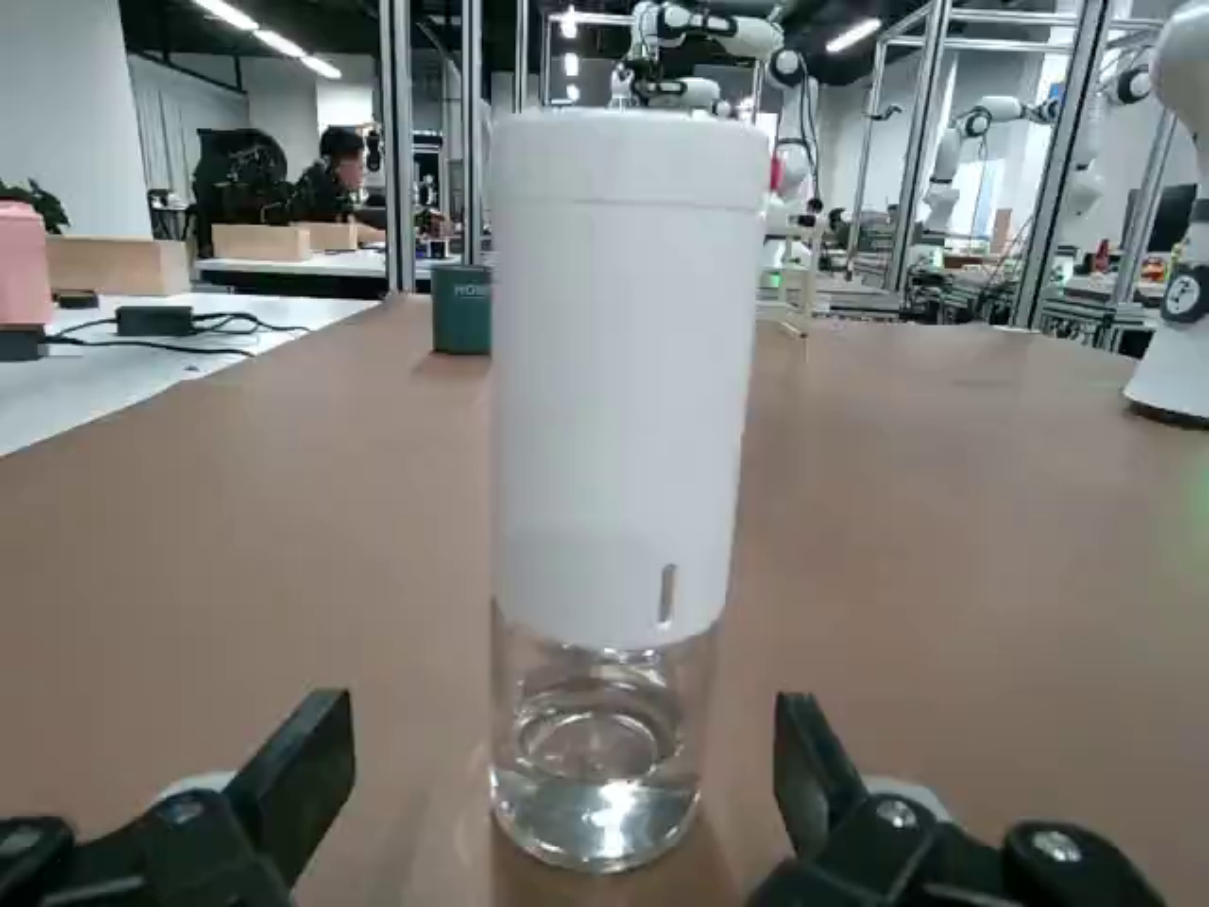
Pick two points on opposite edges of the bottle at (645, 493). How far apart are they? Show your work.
Real span: about 5.6 cm
Opposite edges: (494, 482), (735, 500)
Apparent span = sqrt((735 - 494)^2 + (500 - 482)^2) = 242 px
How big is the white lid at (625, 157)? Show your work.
Real span: about 5.5 cm
Opposite edges: (496, 152), (770, 164)
Apparent span = sqrt((770 - 496)^2 + (164 - 152)^2) = 274 px
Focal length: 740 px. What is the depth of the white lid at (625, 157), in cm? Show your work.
Depth = focal length * real span / apparent span = 740 * 5.5 / 274 = 14.9 cm
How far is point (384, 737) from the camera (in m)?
0.235
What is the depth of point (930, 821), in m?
0.095
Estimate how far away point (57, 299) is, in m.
1.142
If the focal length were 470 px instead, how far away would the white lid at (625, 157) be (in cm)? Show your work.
Depth = focal length * real span / apparent span = 470 * 5.5 / 274 = 9.4 cm
